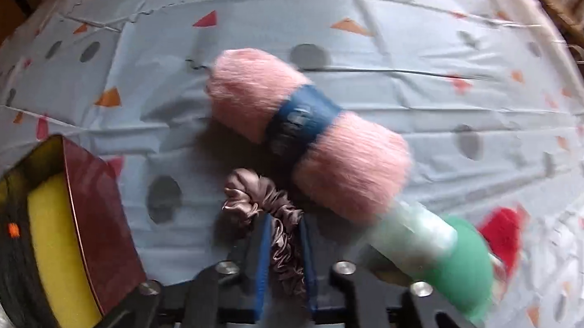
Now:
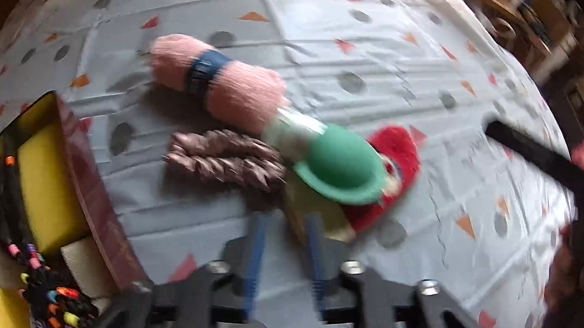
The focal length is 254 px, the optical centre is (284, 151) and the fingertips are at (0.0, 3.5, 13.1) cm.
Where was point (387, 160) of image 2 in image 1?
[497, 261]
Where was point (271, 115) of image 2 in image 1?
[393, 210]
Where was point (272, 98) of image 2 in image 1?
[397, 184]
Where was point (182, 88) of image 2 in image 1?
[259, 140]
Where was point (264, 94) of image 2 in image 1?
[389, 177]
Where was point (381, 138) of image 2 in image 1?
[493, 227]
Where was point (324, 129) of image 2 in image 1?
[455, 238]
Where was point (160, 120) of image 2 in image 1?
[220, 182]
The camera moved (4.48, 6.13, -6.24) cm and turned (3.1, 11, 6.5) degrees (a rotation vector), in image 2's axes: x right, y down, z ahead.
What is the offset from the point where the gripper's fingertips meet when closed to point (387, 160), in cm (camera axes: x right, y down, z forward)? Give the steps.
In image 1: (497, 261)
Lens distortion: too large to triangulate
Depth ≈ 20.0 cm
Right of the camera ≈ 8.6 cm
Down from the camera ≈ 0.8 cm
From the fingertips = (right, down, depth) - fingertips = (8.6, 0.8, 20.0) - (0.0, 3.5, 13.1) = (8.6, -2.7, 6.9) cm
Would the fingertips close on that exact spot? no
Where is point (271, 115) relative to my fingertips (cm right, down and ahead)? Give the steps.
In image 1: (393, 210)
Lens distortion: small
With the camera's turn undone = (393, 210) rotated by (-3.1, -11, -6.5) degrees = (346, 211)
Disparity in y = 211 - 115 = 96 px
Pixels from centre = 211 - 151 = 60 px
Depth = (focal length * move down - pixels from centre * move ahead) / disparity = (254 * 6.13 - 60 * (-6.24)) / 96 = (1557.02 - (-374.4)) / 96 = 1931.42 / 96 = 20.1 cm
Right of the camera = (x - centre x) * depth / focal length = (271 - 284) * 20.1 / 254 = -1.0 cm
Down from the camera = (y - centre y) * depth / focal length = (115 - 151) * 20.1 / 254 = -2.8 cm
From the fingertips = (right, down, depth) - fingertips = (-1.0, -2.8, 20.1) - (0.0, 3.5, 13.1) = (-1.0, -6.3, 7.0) cm
Would the fingertips close on that exact spot? no
